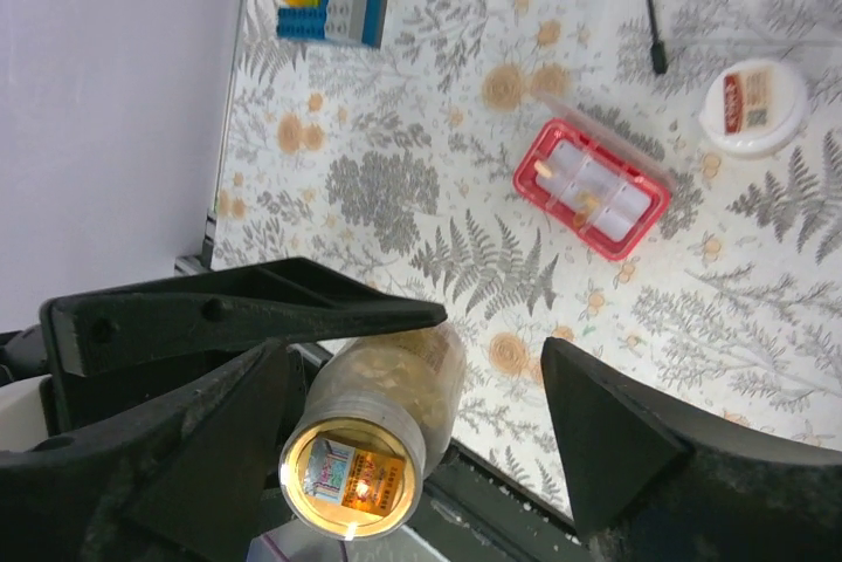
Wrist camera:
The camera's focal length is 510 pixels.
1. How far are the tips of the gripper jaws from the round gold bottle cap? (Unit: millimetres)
about 39 mm
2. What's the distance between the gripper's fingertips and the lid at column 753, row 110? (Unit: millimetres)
about 228 mm
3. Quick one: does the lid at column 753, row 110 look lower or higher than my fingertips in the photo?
higher
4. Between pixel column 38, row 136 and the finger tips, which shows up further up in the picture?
pixel column 38, row 136
